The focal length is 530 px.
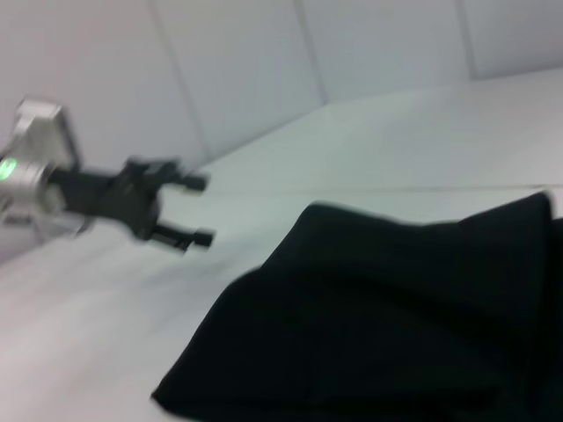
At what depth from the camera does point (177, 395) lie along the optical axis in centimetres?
37.8

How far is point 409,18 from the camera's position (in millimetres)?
1173

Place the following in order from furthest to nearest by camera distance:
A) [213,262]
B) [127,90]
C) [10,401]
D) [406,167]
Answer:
[127,90], [406,167], [213,262], [10,401]

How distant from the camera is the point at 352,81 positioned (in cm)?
134.2

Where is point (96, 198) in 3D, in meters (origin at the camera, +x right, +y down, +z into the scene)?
(-0.180, -0.014, 0.509)

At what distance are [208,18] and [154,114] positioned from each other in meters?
0.253

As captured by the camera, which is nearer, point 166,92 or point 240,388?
point 240,388

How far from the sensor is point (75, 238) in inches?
34.65

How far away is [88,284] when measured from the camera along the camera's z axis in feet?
2.153

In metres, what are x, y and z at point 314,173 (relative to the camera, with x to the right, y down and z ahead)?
(0.044, -0.062, 0.844)

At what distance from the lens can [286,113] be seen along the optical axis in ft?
4.377

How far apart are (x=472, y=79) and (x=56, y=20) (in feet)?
2.726

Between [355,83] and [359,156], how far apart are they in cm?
52.7

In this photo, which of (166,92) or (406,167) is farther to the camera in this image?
(166,92)

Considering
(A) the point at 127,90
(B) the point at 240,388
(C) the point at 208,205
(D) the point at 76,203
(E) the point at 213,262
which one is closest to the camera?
(B) the point at 240,388

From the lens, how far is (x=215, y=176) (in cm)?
103.4

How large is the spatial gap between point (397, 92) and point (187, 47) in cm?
49.9

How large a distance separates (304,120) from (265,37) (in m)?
0.216

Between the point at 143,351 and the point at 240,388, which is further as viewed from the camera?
the point at 143,351

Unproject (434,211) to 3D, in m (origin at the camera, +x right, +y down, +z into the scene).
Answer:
(0.156, -0.001, 0.565)

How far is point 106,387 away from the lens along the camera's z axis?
417mm

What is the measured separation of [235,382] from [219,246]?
0.292 m

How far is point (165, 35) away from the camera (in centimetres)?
110.3
